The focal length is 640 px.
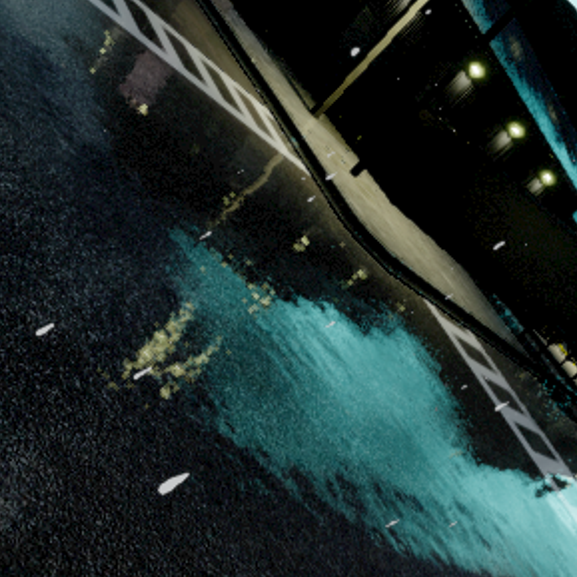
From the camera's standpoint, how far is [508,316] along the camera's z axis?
25.7 meters

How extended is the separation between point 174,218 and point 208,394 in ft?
9.37

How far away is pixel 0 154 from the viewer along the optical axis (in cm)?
584

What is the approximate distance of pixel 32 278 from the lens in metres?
4.85

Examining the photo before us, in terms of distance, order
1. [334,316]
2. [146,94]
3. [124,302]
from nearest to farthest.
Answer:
[124,302]
[334,316]
[146,94]

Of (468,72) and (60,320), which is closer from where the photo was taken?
(60,320)

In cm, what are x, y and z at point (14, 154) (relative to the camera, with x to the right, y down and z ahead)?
(-233, -109, 602)

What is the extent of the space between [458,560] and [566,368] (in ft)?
86.4

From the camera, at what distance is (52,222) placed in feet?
18.5

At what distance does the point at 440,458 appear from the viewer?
27.7 ft

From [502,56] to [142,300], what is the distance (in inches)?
832

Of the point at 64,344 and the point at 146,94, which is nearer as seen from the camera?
the point at 64,344

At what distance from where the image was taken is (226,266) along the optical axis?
7.75 m

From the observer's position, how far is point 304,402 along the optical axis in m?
6.61

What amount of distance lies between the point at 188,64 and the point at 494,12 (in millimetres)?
15329

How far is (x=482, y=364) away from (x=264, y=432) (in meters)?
11.3

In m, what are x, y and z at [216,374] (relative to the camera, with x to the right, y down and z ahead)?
(-0.62, 0.80, 5.73)

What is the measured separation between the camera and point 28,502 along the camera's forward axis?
334 centimetres

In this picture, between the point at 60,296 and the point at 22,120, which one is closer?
the point at 60,296

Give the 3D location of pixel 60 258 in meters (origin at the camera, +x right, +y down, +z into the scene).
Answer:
(-1.77, -0.18, 5.31)

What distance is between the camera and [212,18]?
20.8m

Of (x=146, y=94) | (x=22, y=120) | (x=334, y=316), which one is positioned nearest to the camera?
(x=22, y=120)

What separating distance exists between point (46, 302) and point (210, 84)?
34.4 feet
